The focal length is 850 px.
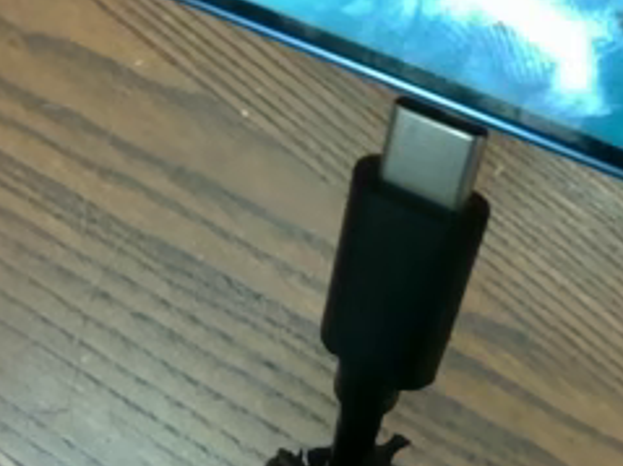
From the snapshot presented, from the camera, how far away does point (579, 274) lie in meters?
0.22

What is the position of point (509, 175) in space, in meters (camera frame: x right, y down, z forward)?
(0.052, -0.015, 0.217)

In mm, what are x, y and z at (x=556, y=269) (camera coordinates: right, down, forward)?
(64, 9, 218)

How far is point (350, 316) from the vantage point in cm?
8.7

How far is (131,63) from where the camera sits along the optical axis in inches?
9.10

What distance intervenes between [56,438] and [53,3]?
12.3 cm

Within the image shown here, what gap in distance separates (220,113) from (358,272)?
0.497 feet

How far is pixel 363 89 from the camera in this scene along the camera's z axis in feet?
0.72

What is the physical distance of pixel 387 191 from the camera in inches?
3.12

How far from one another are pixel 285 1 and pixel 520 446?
18.5 centimetres

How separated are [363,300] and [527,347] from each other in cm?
14.7

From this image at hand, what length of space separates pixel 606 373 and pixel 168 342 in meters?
0.12

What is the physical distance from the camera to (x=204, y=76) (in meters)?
0.23

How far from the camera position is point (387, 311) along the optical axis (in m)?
0.08

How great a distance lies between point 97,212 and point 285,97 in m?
0.06

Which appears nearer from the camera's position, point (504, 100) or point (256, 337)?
point (504, 100)

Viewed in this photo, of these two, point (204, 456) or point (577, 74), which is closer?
point (577, 74)

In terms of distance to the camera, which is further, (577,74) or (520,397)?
(520,397)

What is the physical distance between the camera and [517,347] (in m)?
0.22

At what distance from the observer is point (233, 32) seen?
0.739 feet

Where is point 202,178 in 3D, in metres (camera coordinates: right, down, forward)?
(-0.029, -0.015, 0.231)
